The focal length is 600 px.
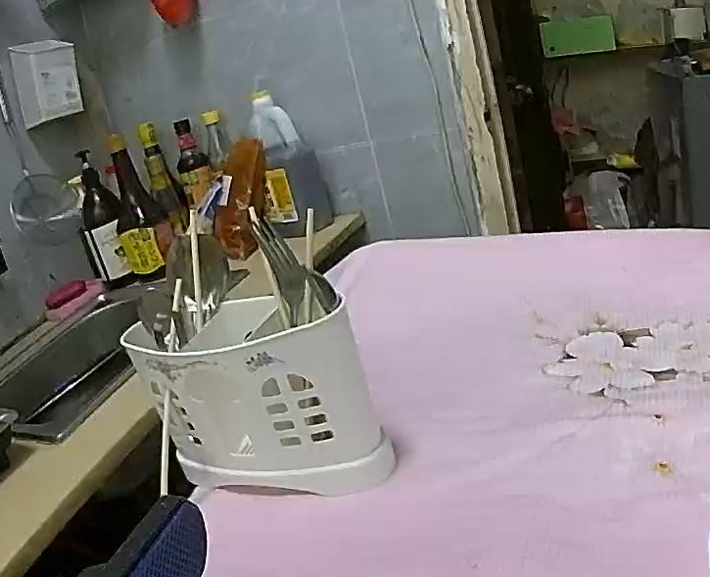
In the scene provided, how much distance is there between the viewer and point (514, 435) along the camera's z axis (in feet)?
1.322

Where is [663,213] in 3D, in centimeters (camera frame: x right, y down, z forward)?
(89.3, -23.5, 159.0)

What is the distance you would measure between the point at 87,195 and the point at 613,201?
1.449 m

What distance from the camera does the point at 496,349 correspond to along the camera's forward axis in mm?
522

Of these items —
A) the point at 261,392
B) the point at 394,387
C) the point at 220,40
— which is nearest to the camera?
the point at 261,392

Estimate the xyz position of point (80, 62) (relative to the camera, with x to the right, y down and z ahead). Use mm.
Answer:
(-586, -472, 1105)

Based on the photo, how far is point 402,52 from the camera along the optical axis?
91.2 cm

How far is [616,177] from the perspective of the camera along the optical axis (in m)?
1.768

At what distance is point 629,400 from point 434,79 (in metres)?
0.669

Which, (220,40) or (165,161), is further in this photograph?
(165,161)

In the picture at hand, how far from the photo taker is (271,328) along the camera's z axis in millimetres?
437

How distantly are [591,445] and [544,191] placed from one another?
1428 mm

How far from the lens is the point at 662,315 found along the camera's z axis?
491mm

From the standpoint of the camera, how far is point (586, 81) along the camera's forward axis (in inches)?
76.48

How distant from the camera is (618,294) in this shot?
548mm

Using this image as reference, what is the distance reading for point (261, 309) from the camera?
17.44 inches

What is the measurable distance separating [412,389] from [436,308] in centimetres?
13.5

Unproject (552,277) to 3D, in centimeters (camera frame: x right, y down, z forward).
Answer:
(20.4, -1.3, 60.2)

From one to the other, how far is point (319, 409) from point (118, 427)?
11.53 inches

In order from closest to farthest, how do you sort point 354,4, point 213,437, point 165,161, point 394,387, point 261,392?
point 261,392
point 213,437
point 394,387
point 354,4
point 165,161

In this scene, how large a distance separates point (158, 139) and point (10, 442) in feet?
2.460

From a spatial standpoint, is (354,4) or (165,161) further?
(165,161)

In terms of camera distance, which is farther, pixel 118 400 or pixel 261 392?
pixel 118 400
